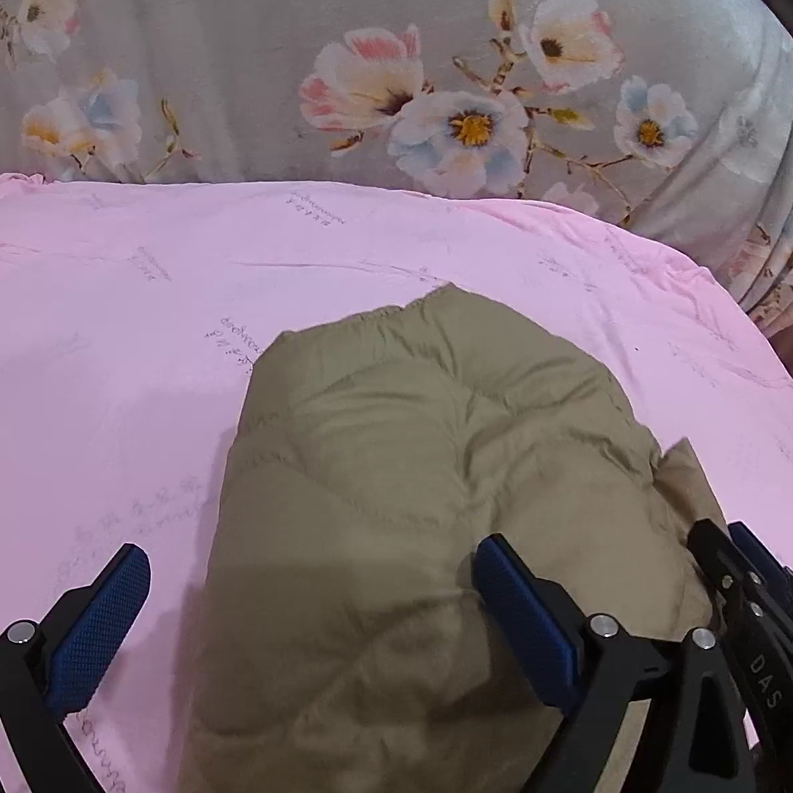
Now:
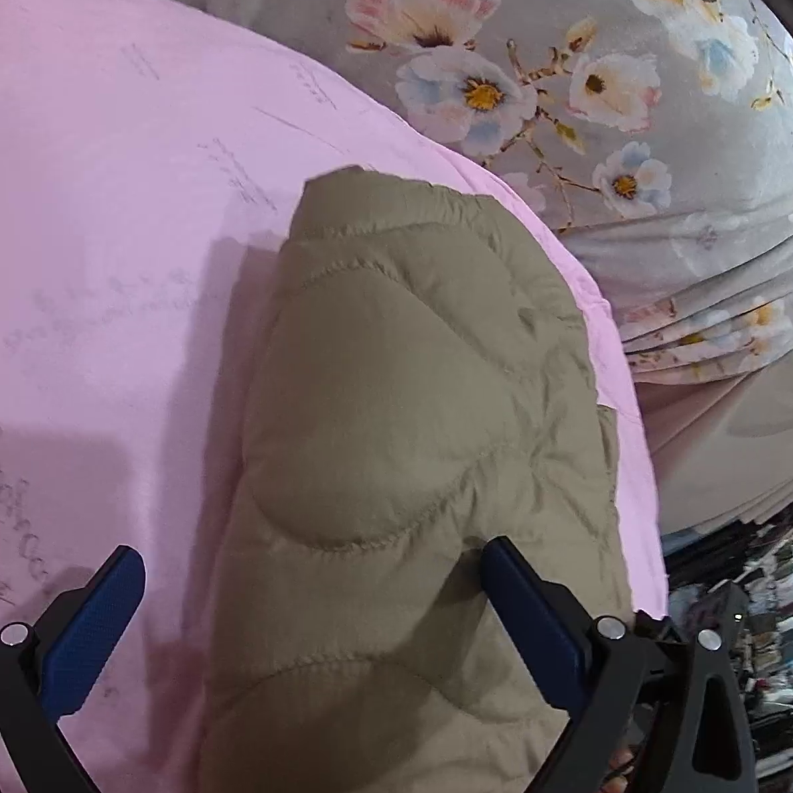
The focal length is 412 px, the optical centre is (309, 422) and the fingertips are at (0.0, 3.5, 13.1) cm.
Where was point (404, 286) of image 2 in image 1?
[294, 473]
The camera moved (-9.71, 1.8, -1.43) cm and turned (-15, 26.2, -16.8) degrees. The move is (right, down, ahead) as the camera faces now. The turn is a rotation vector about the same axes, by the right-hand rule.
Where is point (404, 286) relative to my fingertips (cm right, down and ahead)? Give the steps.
In image 1: (294, 473)
Lens distortion: small
Corrected for the turn = (294, 473) rotated by (15, -26.2, 16.8) degrees = (89, 325)
Disparity in x = 89 − 404 = -315 px
Pixels from centre = 89 − 309 = -220 px
Depth = (focal length × move right − pixels from centre × move ahead) ÷ disparity = (412 × (-9.71) − (-220) × (-1.43)) ÷ (-315) = (-4000.52 − 314.6) ÷ (-315) = -4315.12 ÷ (-315) = 13.7 cm
Right of the camera ≈ 3.4 cm
Down from the camera ≈ -4.8 cm
Offset = (right, down, depth) − fingertips = (3.4, -4.8, 13.7) − (0.0, 3.5, 13.1) = (3.4, -8.3, 0.6) cm
Is that point where the fingertips would close? no
